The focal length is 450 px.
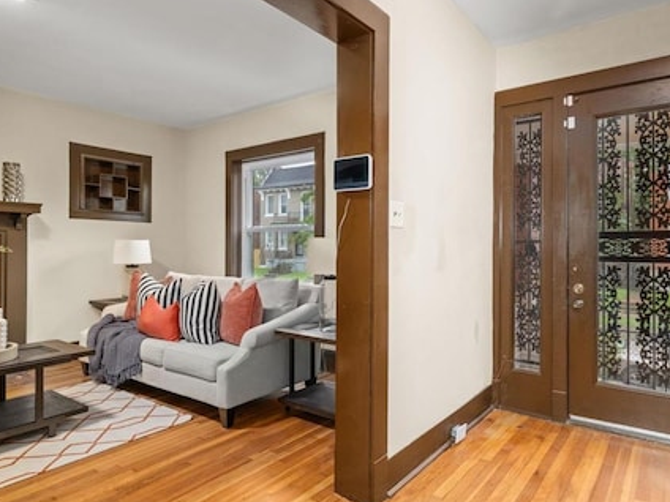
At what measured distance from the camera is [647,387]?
2.57 m

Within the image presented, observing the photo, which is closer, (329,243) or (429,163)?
(429,163)

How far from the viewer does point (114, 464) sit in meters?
2.51

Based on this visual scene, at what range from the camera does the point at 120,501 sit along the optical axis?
7.08 ft

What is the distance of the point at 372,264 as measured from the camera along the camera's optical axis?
6.47 ft

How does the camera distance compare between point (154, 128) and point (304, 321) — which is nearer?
point (304, 321)

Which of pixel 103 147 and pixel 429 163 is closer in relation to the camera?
pixel 429 163

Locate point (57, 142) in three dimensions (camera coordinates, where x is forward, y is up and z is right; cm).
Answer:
(488, 112, -283)

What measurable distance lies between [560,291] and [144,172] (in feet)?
15.6

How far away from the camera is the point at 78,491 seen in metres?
2.25

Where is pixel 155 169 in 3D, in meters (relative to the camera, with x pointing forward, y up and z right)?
(5.67, 0.99, -2.16)

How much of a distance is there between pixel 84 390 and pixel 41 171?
7.73ft

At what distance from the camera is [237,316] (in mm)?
3409

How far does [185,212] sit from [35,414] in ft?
11.3

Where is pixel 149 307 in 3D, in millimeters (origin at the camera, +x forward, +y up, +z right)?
(3774, -449, -1479)

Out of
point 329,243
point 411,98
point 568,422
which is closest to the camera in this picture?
point 411,98

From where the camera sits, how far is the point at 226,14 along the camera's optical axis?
297 cm

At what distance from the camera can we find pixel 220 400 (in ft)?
9.67

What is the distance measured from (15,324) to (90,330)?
967 millimetres

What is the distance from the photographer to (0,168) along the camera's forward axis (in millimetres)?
4518

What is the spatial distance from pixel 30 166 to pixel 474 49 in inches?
171

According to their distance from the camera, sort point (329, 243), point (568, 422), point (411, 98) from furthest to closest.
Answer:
1. point (329, 243)
2. point (568, 422)
3. point (411, 98)

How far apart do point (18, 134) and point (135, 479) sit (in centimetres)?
380
